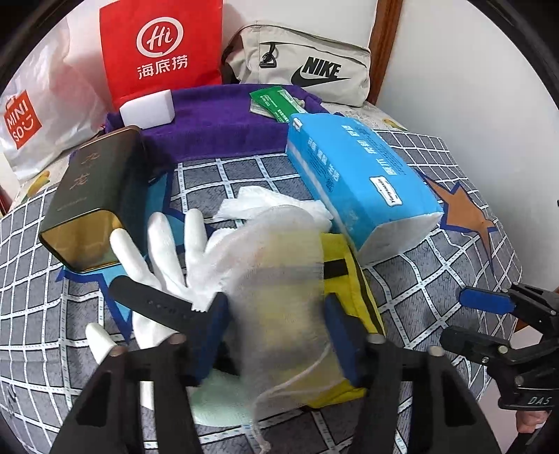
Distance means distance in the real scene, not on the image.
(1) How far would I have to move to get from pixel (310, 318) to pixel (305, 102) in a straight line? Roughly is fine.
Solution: Approximately 33 centimeters.
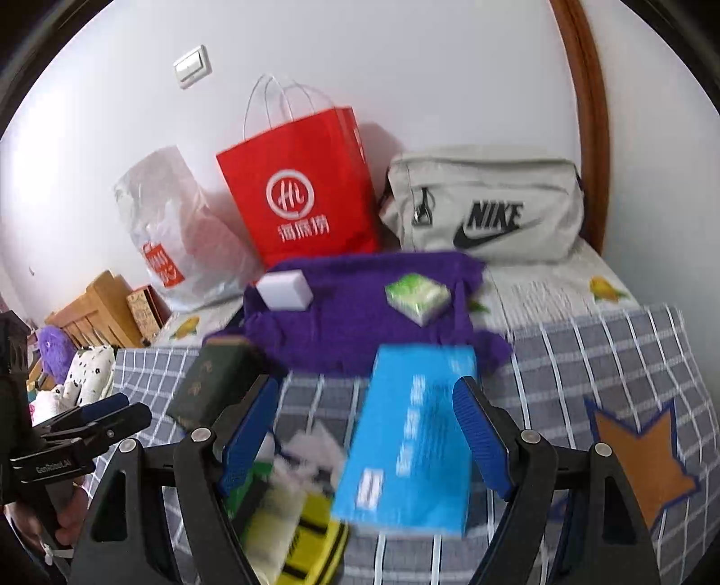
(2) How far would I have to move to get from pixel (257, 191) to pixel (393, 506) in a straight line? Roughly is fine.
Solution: Approximately 47 centimeters.
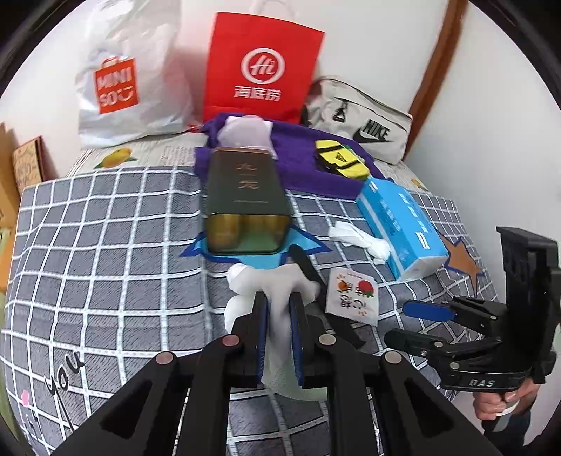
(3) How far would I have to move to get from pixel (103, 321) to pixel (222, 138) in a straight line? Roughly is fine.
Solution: Approximately 31 centimeters.
